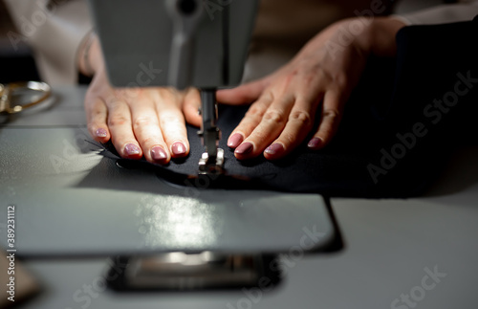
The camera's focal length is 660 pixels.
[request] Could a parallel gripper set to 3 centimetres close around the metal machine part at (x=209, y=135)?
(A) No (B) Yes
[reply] (B) Yes
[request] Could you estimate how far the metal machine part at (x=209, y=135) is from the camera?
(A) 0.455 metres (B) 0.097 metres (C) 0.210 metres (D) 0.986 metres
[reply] (A) 0.455 metres
